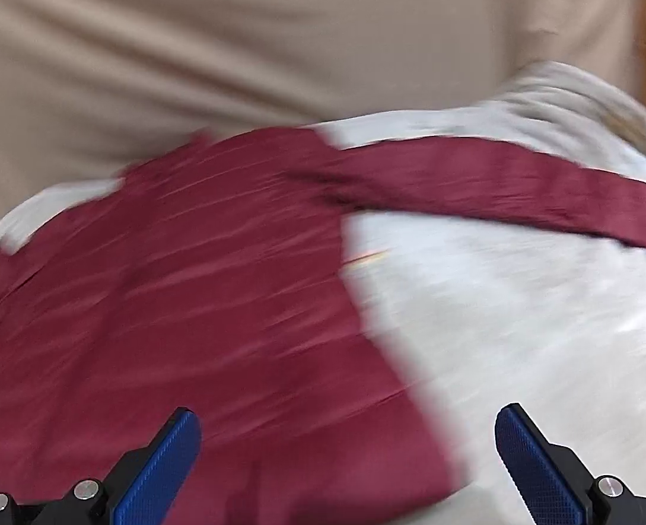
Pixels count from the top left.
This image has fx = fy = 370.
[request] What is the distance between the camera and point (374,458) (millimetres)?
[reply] 151 mm.
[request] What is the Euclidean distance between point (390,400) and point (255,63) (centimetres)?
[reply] 51.6 cm.
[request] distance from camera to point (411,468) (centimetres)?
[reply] 14.5 cm.
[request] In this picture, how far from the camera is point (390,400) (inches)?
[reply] 7.1 in.
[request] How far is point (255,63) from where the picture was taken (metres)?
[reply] 0.498 m.
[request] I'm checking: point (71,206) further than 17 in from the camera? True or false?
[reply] True.
